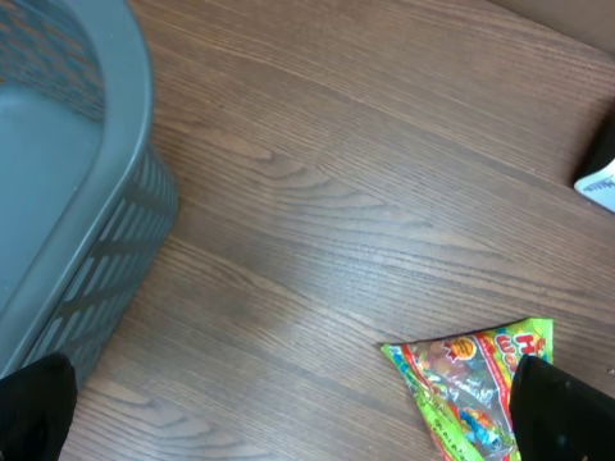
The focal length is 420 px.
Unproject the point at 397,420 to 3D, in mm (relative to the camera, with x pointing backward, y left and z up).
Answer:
(-431, -93, -197)

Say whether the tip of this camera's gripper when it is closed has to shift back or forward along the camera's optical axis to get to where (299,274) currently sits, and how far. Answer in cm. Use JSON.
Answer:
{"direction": "forward", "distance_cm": 34.0}

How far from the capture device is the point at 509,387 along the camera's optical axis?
9.0 cm

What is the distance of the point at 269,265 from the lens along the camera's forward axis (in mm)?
434

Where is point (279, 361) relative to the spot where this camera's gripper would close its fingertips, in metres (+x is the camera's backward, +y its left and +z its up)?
(-0.333, 0.024, -0.101)

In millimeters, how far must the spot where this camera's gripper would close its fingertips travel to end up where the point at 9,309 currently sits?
121

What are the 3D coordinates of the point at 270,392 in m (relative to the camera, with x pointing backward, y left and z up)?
(-0.425, 0.038, -0.167)

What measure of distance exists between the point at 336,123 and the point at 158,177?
0.219 m

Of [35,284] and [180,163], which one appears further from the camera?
[180,163]

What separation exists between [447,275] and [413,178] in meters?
0.109

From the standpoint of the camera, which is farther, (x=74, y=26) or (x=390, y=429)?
(x=390, y=429)

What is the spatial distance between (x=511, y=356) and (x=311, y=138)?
310 millimetres

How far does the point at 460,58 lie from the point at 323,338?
338 millimetres

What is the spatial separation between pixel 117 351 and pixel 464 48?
0.493 m

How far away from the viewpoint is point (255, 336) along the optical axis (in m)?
0.428

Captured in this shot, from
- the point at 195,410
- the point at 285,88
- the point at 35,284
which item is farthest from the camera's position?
the point at 285,88

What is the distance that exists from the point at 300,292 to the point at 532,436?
0.355 metres

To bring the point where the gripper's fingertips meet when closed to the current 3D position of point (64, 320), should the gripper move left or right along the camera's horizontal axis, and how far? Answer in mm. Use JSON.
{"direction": "left", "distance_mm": 126}

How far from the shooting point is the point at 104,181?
0.157 m

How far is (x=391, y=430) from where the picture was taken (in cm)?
43.0

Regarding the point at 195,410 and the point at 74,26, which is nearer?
the point at 74,26

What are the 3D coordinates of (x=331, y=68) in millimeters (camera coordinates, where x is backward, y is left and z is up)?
(-452, -25, 176)

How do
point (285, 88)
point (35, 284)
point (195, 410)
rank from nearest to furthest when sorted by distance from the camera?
point (35, 284) < point (195, 410) < point (285, 88)

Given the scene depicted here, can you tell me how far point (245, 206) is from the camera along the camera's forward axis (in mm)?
436

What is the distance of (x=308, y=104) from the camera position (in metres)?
0.448

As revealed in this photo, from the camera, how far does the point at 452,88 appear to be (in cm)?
45.9

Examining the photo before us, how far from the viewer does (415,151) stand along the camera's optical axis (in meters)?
0.452
